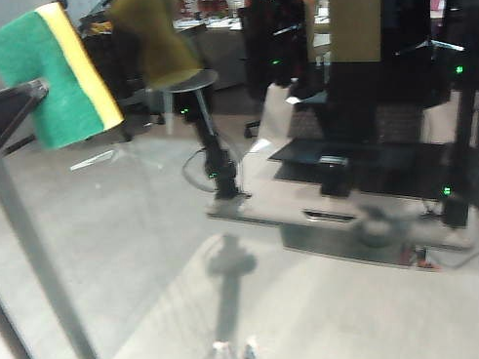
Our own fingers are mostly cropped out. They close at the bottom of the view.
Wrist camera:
How far must you still advance to be level with the sponge?
A. 16.6cm
B. 28.4cm
B
Is the sponge found on the right side of the jaws from the camera's view?
A. No
B. Yes
A
